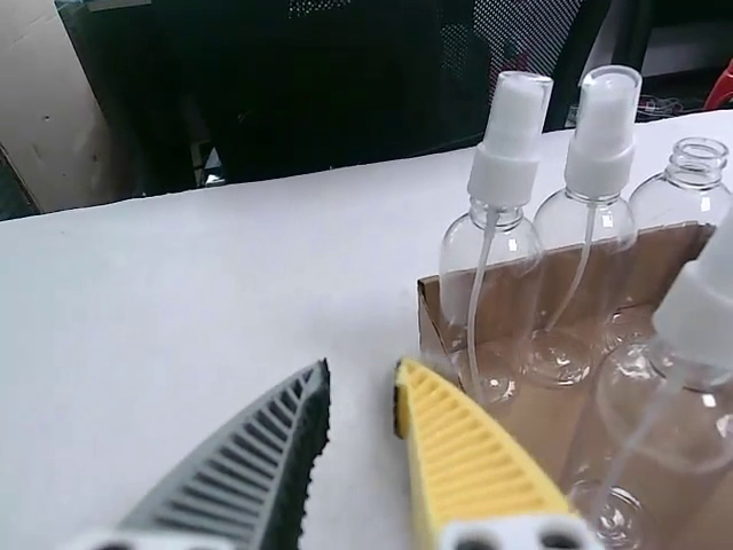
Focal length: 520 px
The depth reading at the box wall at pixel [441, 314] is 22.9 centimetres.
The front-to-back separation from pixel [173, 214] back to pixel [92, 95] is 88.1 centimetres.
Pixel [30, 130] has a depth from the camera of 101.4 centimetres.
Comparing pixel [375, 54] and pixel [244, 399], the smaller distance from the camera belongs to pixel [244, 399].
